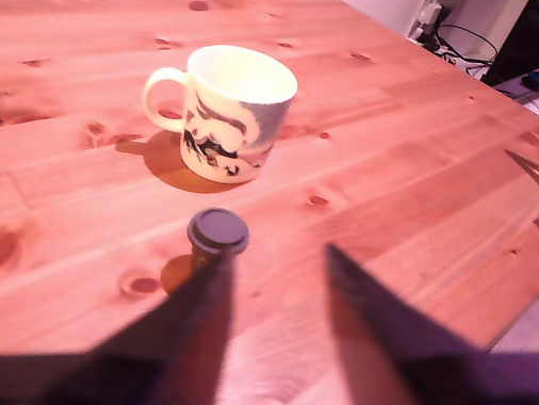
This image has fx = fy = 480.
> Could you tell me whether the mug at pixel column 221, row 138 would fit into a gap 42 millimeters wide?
Nope
